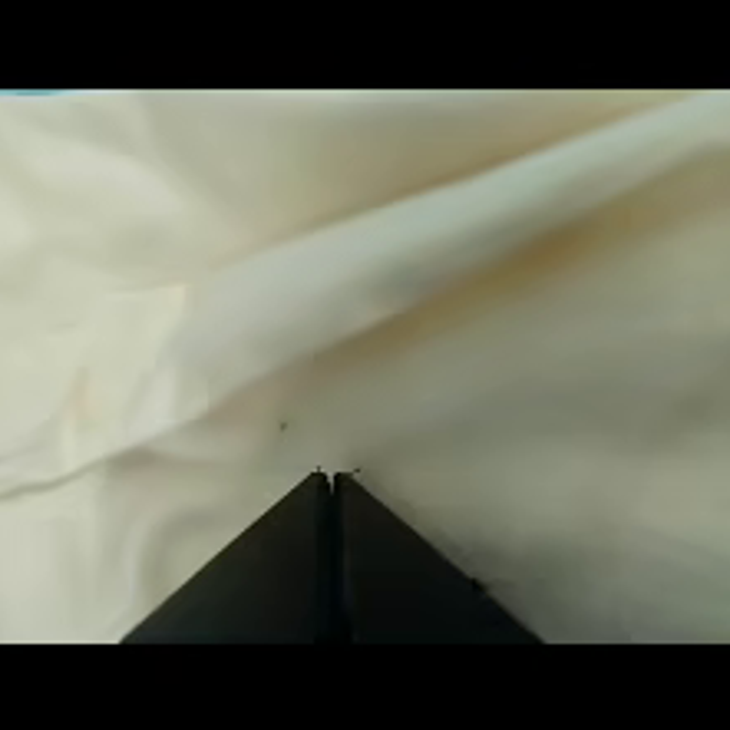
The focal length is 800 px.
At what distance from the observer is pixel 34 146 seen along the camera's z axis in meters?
0.183

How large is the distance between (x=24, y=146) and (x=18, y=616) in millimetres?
114

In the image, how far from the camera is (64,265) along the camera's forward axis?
0.633 feet

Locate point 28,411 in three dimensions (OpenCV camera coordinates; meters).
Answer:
(-0.084, 0.012, 0.195)

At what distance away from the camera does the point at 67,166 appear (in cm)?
18.7

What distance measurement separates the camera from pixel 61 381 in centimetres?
19.8

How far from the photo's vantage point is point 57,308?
19.5cm

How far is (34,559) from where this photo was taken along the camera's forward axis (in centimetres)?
19.5

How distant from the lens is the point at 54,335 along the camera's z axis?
0.196m

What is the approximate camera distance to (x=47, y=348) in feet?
0.643

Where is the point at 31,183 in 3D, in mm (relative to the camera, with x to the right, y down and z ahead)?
(-79, -43, 186)

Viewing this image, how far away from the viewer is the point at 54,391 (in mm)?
197

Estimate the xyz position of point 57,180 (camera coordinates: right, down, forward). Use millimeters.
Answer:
(-73, -44, 187)
